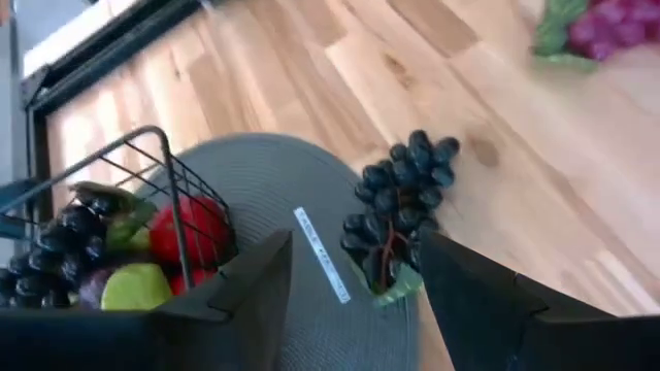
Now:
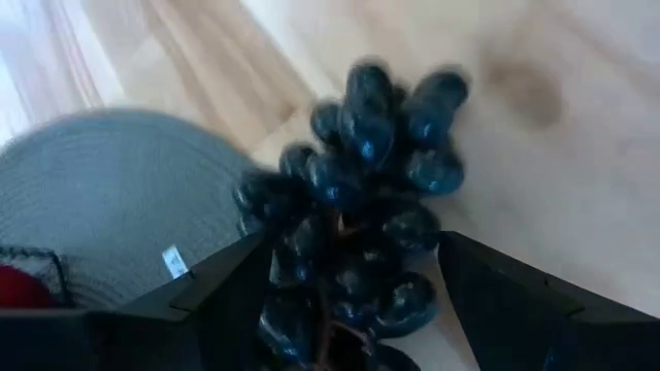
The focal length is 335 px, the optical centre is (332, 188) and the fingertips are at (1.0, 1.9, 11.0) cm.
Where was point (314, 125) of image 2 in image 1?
[391, 153]
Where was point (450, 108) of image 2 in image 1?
[451, 153]
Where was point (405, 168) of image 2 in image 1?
[431, 173]
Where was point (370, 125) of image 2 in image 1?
[418, 154]
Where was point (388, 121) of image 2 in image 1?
[427, 154]
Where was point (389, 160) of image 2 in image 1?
[425, 169]
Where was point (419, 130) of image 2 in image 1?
[438, 159]
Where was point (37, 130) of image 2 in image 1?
[217, 140]
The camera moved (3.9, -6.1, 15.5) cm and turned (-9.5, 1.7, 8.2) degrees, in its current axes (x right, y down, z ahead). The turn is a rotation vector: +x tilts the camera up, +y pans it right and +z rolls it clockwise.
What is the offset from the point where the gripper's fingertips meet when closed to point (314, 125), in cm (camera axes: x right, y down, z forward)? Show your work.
In image 1: (391, 153)
Lens distortion: small
Corrected for the turn = (391, 153) rotated by (9.5, -1.7, -8.2) degrees = (373, 88)
Shift in x = 373 - 314 = 59 px
Pixels from centre = 373 - 332 = 41 px
Depth = (focal length * move right - pixels from centre * move ahead) / shift = (335 * 3.9 - 41 * 15.5) / 59 = (1306.5 - 635.5) / 59 = 671 / 59 = 11.4 cm
Right of the camera = (x - centre x) * depth / focal length = (314 - 332) * 11.4 / 335 = -0.6 cm
Down from the camera = (y - centre y) * depth / focal length = (125 - 188) * 11.4 / 335 = -2.1 cm
Offset = (right, down, depth) - fingertips = (-0.6, -2.1, 11.4) - (1.0, 1.9, 11.0) = (-1.6, -4.0, 0.4) cm
Would the fingertips close on that exact spot? no
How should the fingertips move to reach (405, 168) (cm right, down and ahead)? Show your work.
In image 1: (431, 173)
Lens distortion: small
Corrected for the turn = (431, 173) rotated by (9.5, -1.7, -8.2) degrees = (415, 103)
Shift in y = 103 - 168 = -65 px
Pixels from centre = 103 - 188 = -85 px
Depth = (focal length * move down - pixels from centre * move ahead) / shift = (335 * (-6.1) - (-85) * 15.5) / (-65) = (-2043.5 - (-1317.5)) / (-65) = -726 / (-65) = 11.2 cm
Right of the camera = (x - centre x) * depth / focal length = (405 - 332) * 11.2 / 335 = 2.4 cm
Down from the camera = (y - centre y) * depth / focal length = (168 - 188) * 11.2 / 335 = -0.7 cm
Offset = (right, down, depth) - fingertips = (2.4, -0.7, 11.2) - (1.0, 1.9, 11.0) = (1.4, -2.6, 0.2) cm
Would the fingertips close on that exact spot? no
